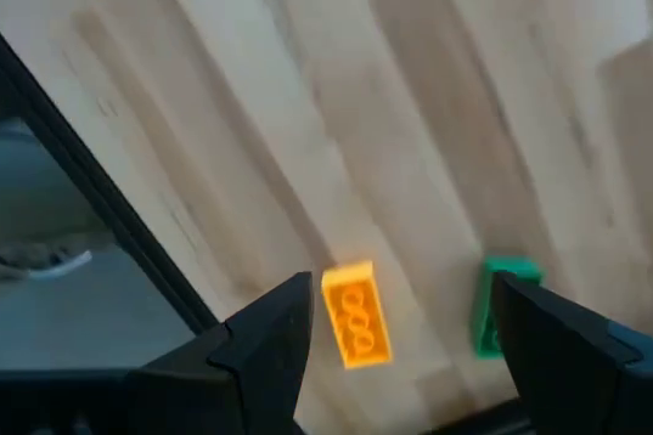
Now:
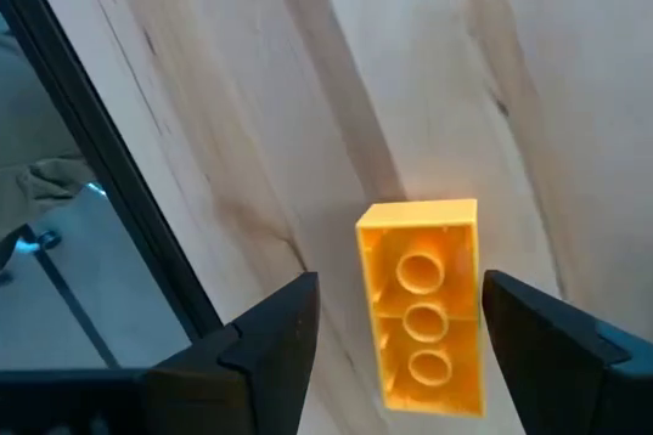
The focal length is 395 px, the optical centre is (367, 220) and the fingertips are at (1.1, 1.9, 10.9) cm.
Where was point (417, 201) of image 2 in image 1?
[343, 266]
